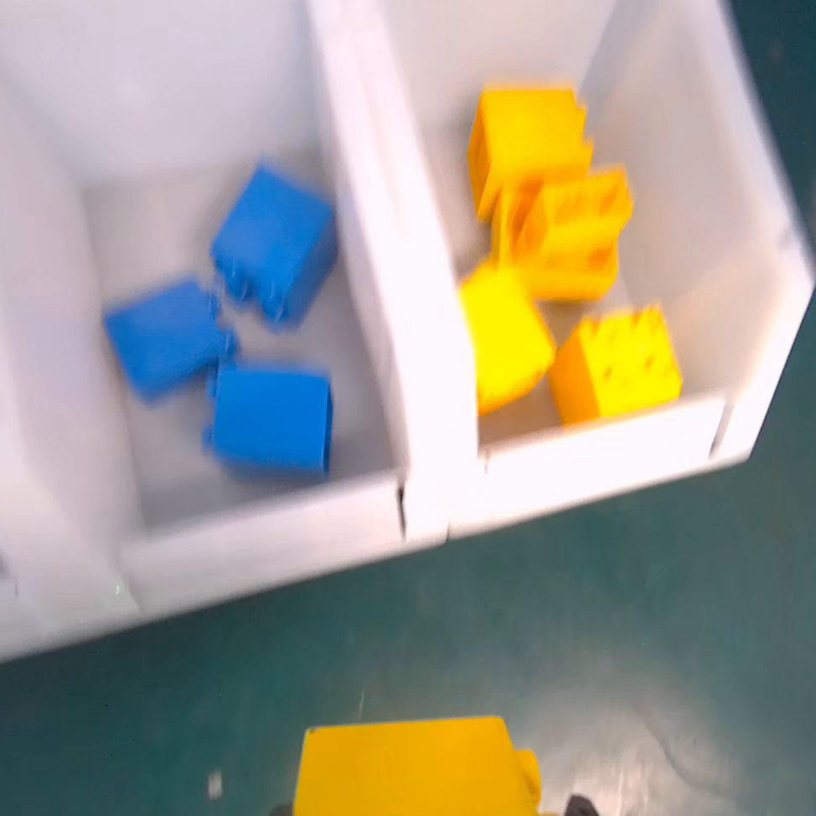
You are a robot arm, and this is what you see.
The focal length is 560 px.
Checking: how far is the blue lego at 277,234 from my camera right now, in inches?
8.0 in
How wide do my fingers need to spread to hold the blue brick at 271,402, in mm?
40 mm
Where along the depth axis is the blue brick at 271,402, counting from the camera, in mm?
192 mm
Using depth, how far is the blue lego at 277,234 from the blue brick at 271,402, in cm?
5.9 cm
